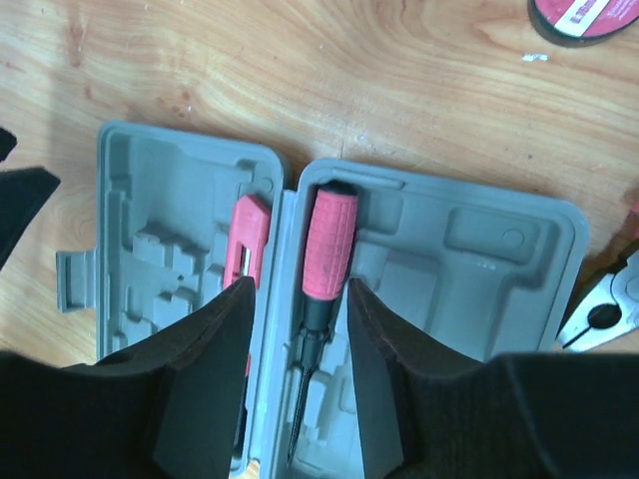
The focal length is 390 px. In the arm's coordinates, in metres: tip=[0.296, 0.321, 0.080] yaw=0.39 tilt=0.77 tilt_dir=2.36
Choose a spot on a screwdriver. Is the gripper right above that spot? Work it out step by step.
Screwdriver: at (331, 230)
Where the gripper would land: (332, 264)
Error right in the image ≈ -0.001 m
Error up in the image ≈ 0.017 m
Image right, in the arm's axes = (cos(yaw), sin(yaw)) = (cos(0.39), sin(0.39)) = (0.925, 0.380)
Image up, in the arm's axes = (-sin(yaw), cos(yaw)) = (-0.380, 0.925)
Move = error right × image right + error up × image up = -0.001 × (0.925, 0.380) + 0.017 × (-0.380, 0.925) = (-0.007, 0.015) m
Goal = tip + move = (0.296, 0.321) + (-0.007, 0.015) = (0.289, 0.336) m
Distance to move = √((-0.007)² + 0.015²) = 0.017 m
Lined up (within 0.02 m)? 0.017 < 0.02, so yes
